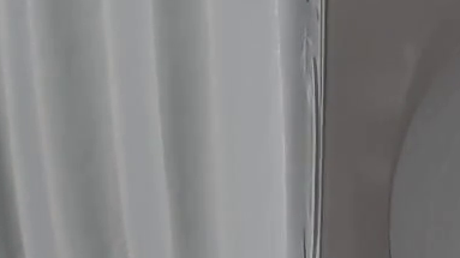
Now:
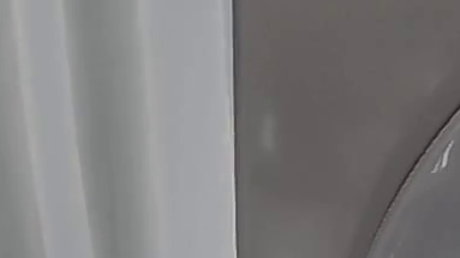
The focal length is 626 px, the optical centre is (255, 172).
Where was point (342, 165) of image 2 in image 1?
[389, 85]
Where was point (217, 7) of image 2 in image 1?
out of view
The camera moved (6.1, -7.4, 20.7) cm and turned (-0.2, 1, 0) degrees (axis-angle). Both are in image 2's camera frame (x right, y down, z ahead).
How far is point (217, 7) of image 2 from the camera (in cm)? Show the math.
Same point in image 1: out of view, so can't triangulate
Estimated depth ≈ 80.6 cm
